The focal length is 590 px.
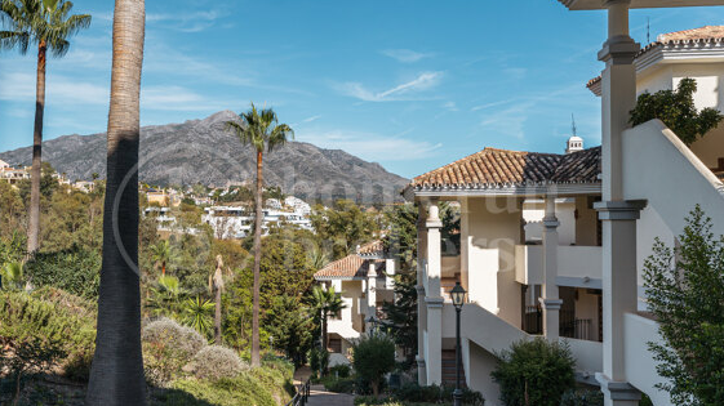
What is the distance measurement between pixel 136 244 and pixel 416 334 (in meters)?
21.3

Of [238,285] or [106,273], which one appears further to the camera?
[238,285]

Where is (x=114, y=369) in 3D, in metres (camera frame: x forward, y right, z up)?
(7.34, -3.16, -2.12)

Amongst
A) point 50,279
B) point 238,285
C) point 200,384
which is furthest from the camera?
point 238,285

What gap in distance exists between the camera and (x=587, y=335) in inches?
759

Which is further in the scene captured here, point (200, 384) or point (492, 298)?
point (492, 298)

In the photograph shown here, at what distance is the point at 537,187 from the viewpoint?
16.6 metres

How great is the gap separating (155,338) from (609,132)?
40.0 ft

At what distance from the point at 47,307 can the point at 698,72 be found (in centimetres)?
1593

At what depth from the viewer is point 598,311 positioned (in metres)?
19.3

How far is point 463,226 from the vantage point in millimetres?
19397

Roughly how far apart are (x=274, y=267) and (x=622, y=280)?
34.0m

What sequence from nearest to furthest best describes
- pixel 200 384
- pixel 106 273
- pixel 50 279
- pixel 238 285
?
pixel 106 273
pixel 200 384
pixel 50 279
pixel 238 285

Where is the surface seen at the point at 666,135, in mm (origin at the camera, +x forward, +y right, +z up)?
(7206, 3613, 793)

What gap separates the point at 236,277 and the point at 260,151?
2074 centimetres

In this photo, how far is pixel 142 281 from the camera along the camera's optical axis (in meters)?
43.2

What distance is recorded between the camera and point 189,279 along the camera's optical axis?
147 ft

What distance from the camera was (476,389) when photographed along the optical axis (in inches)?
698

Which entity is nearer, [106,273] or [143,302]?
[106,273]

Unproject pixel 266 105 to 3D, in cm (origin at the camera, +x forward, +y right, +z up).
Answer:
(2553, -415, 424)

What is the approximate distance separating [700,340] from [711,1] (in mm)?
7635

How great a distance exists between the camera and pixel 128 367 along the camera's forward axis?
293 inches

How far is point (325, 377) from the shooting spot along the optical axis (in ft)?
124
